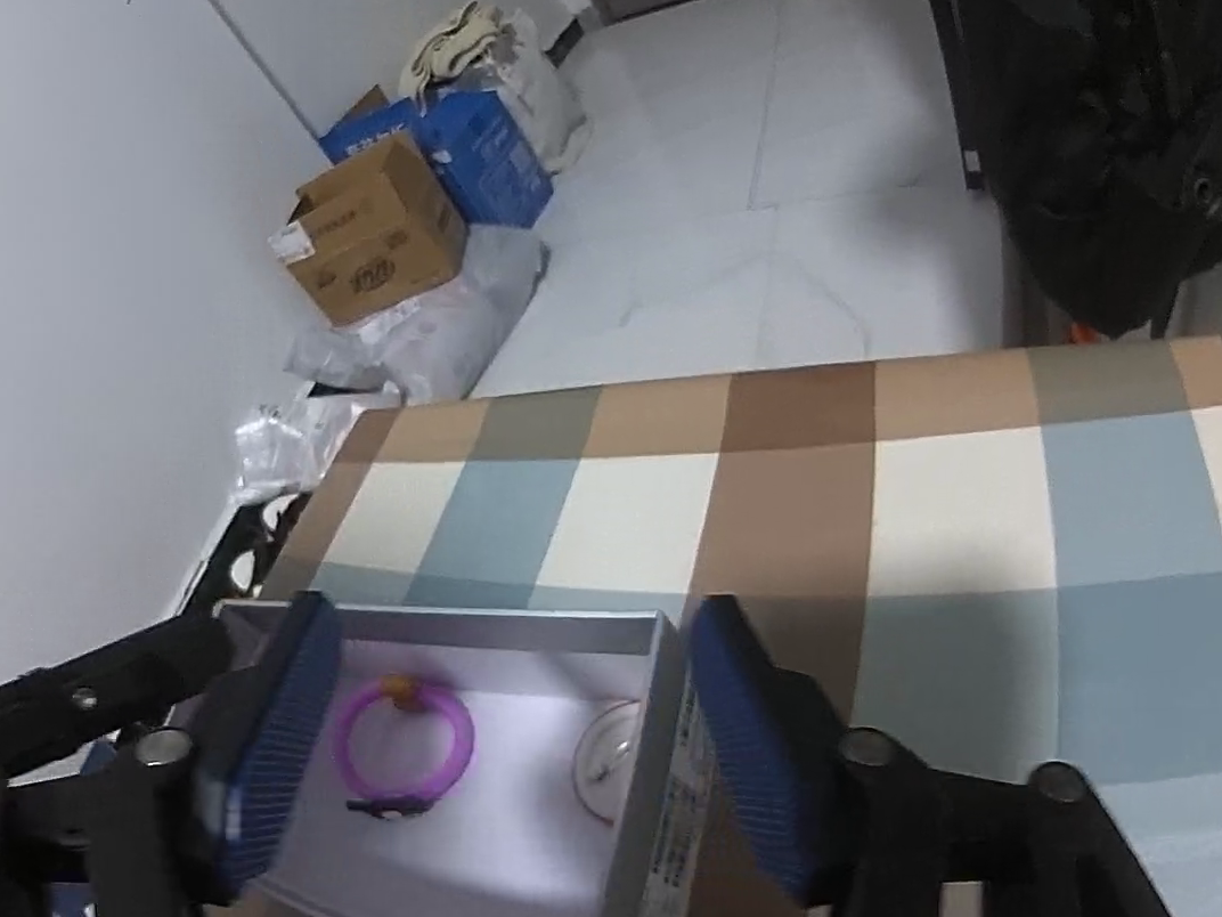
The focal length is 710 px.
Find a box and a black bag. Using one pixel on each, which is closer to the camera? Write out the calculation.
Box: at (369, 235), depth: about 108.3 cm
Black bag: at (1084, 173), depth: about 27.0 cm
Comparison: 27.0 < 108.3
Closer: black bag
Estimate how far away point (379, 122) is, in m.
1.22
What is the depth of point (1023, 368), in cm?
21.1
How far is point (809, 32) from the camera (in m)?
1.45
